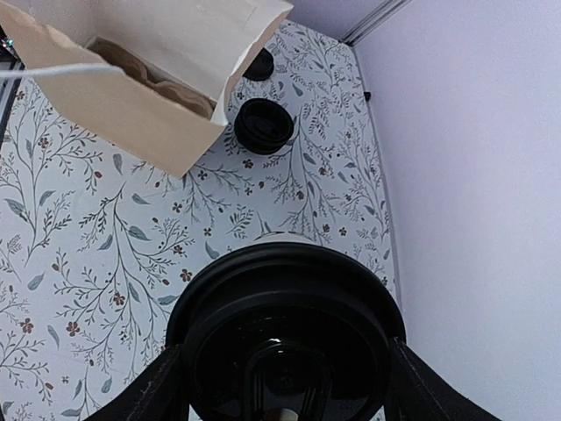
| the spot at pixel x=387, y=27 z-depth | 64.5 cm |
| more remote of the spot at pixel x=74, y=404 and the spot at pixel x=262, y=204 | The spot at pixel x=262, y=204 |
| depth of the spot at pixel x=422, y=58 | 56.3 cm |
| depth at the spot at pixel x=483, y=361 | 41.6 cm |
